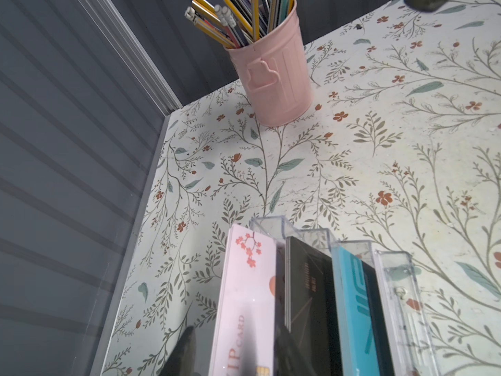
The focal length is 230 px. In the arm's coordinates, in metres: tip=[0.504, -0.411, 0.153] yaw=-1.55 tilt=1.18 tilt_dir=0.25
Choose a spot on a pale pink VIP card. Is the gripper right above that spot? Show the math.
Pale pink VIP card: pixel (246, 303)
Where the gripper would land: (261, 350)
Error right in the picture ≈ -0.005 m
Error up in the picture ≈ 0.021 m
Picture right, in the arm's axes = (cos(yaw), sin(yaw)) = (cos(-1.55), sin(-1.55)) = (0.021, -1.000)
Picture up, in the arm's axes = (-sin(yaw), cos(yaw)) = (1.000, 0.021)
Move = error right · picture right + error up · picture up = -0.005 · (0.021, -1.000) + 0.021 · (1.000, 0.021) = (0.021, 0.005) m
Target = tip + move = (0.504, -0.411) + (0.021, 0.005) = (0.525, -0.406) m
Length of the move = √(0.021² + 0.005²) = 0.022 m
Lined up (within 0.02 m)? 0.022 ≥ 0.02, so no
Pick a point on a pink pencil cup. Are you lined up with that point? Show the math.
Pink pencil cup: pixel (274, 78)
Where the gripper would land: (261, 350)
Error right in the picture ≈ 0.033 m
Error up in the picture ≈ 0.275 m
Picture right, in the arm's axes = (cos(yaw), sin(yaw)) = (cos(-1.55), sin(-1.55)) = (0.021, -1.000)
Picture up, in the arm's axes = (-sin(yaw), cos(yaw)) = (1.000, 0.021)
Move = error right · picture right + error up · picture up = 0.033 · (0.021, -1.000) + 0.275 · (1.000, 0.021) = (0.276, -0.027) m
Target = tip + move = (0.504, -0.411) + (0.276, -0.027) = (0.780, -0.438) m
Length of the move = √(0.276² + (-0.027)²) = 0.277 m
Lined up (within 0.02 m)? 0.277 ≥ 0.02, so no
